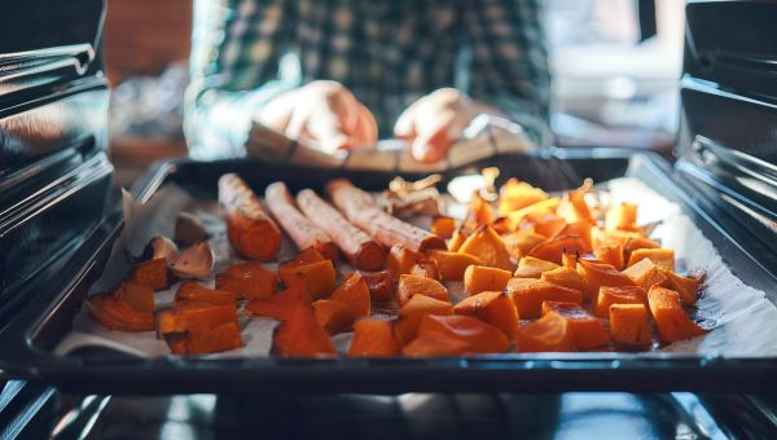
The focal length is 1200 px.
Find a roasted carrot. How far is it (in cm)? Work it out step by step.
Location: (380, 219)
Edge pixels: (326, 188), (446, 247)
Apparent size = √((446 − 326)² + (247 − 188)²) = 134 px
True size ≈ 10.2 cm
Distance = focal length × true size ÷ apparent size = 1200 × 10.2 ÷ 134 = 91.3 cm
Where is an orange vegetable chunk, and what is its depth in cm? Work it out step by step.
Location: (466, 331)
Edge pixels: (421, 320), (509, 343)
Apparent size = √((509 − 421)² + (343 − 320)²) = 91 px
True size ≈ 5.3 cm
Distance = focal length × true size ÷ apparent size = 1200 × 5.3 ÷ 91 = 69.9 cm
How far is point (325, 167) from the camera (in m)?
1.05
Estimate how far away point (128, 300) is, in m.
0.77
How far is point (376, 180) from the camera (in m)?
1.05
